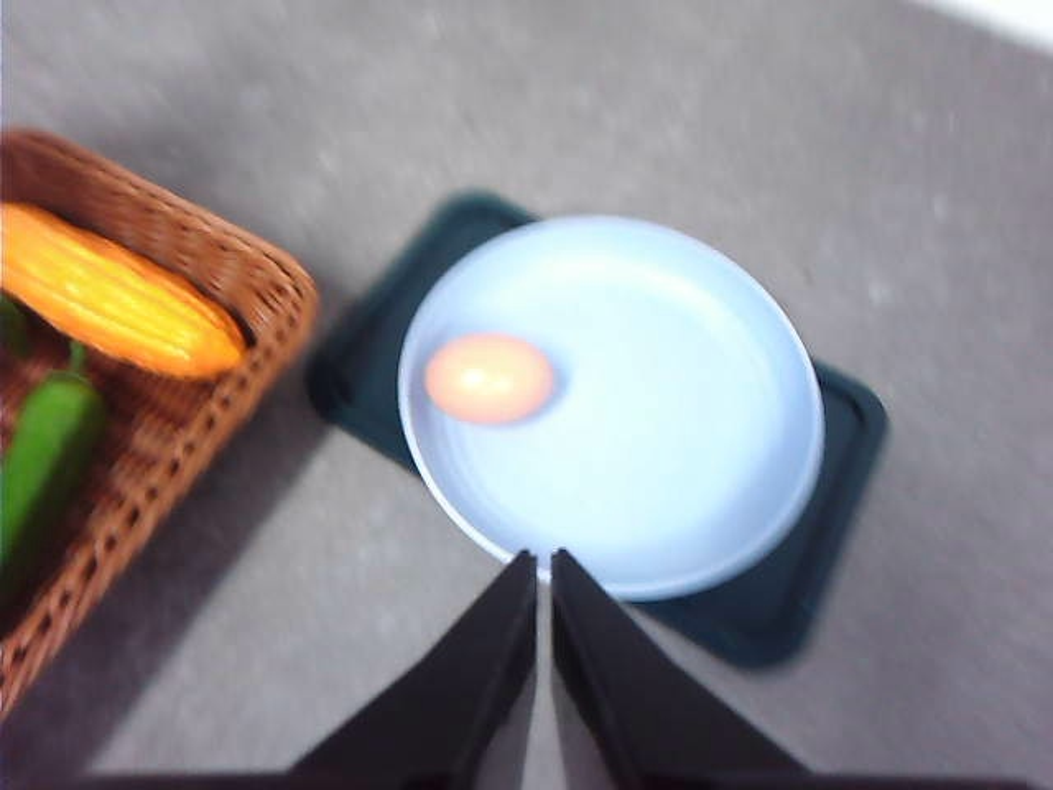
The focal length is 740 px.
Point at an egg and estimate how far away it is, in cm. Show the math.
Position in the image: (487, 377)
Edge pixels: (425, 378), (553, 378)
Size in the image = 553 − 425 = 128 px
Actual size ≈ 6.0 cm
Distance = focal length × actual size / size in the image = 740 × 6.0 / 128 = 34.7 cm
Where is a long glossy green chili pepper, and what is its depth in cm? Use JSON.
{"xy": [60, 427], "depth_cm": 30.8}
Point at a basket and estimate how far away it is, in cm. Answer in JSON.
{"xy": [203, 418], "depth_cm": 29.7}
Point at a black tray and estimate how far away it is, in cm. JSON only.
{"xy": [754, 618], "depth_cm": 33.6}
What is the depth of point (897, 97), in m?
0.513
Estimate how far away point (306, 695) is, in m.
0.308
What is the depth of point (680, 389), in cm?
38.3
